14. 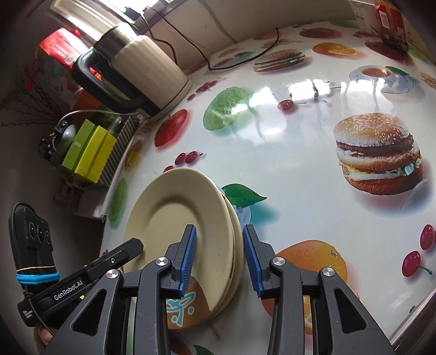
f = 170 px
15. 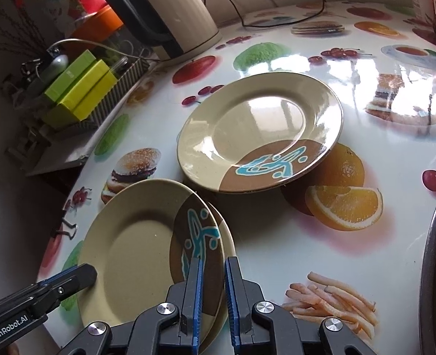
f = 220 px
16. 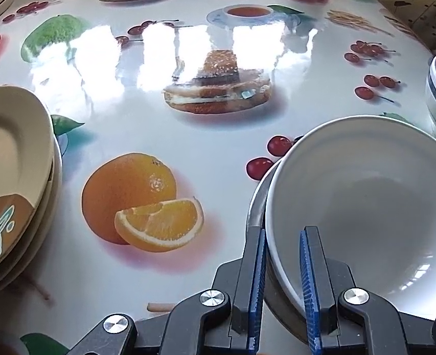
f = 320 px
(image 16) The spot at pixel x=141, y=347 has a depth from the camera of 0.07 metres.
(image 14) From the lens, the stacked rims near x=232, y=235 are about 0.10 metres away.
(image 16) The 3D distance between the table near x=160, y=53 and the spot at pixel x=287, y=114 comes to 0.13 metres.
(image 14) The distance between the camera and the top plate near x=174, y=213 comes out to 0.15 metres.
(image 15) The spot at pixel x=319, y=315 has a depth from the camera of 0.10 metres.
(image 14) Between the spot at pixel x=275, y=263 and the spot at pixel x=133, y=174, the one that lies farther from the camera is the spot at pixel x=133, y=174.
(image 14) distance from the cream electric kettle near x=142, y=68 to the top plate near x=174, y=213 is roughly 0.28 metres
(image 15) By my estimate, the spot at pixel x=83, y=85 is 0.41 metres from the camera.
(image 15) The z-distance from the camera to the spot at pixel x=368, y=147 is 0.14 metres.
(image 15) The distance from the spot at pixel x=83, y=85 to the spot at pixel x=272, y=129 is 0.45 metres.
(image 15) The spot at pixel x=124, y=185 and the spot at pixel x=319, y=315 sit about 0.24 metres from each other.
